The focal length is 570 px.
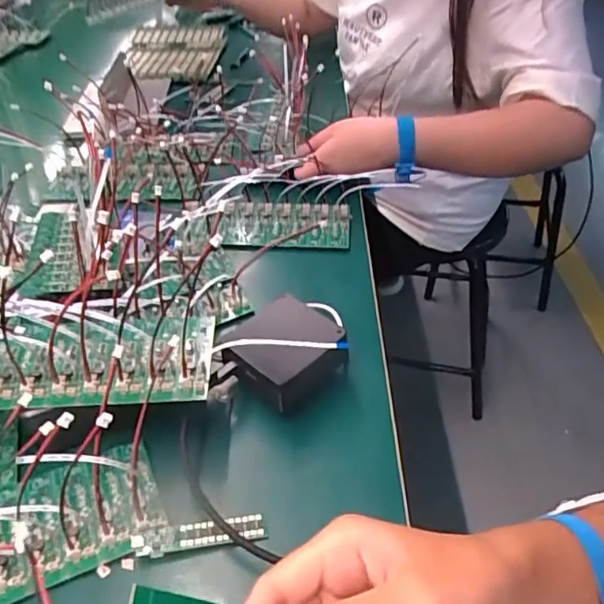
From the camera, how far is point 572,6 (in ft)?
2.205

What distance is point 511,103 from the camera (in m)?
0.677

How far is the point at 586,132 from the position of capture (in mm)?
669

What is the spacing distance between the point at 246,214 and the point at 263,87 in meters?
0.224

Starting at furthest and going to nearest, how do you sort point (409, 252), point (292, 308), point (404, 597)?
point (409, 252) → point (292, 308) → point (404, 597)

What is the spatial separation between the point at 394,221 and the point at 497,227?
0.886ft

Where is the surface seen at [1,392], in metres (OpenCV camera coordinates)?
(-0.208, 0.062, 0.394)

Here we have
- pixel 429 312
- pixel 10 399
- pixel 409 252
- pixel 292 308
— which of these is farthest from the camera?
pixel 429 312

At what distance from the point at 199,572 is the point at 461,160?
523mm

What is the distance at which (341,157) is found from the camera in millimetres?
652

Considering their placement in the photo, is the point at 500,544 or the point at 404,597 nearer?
the point at 404,597

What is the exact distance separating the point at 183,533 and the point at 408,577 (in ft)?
0.622

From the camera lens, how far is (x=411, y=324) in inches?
60.33

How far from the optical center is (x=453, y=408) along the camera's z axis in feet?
4.015

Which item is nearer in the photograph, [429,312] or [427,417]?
[427,417]

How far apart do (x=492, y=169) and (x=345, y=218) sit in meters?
0.195

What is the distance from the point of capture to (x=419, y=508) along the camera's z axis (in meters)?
1.298

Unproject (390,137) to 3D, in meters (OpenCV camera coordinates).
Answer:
(0.102, -0.189, 0.656)

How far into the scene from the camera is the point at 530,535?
0.923ft

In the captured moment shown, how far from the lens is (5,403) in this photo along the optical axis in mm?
393

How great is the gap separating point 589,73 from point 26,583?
734 millimetres

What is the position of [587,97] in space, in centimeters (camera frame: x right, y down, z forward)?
(32.8, -23.5, 65.6)

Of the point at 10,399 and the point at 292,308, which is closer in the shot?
the point at 10,399
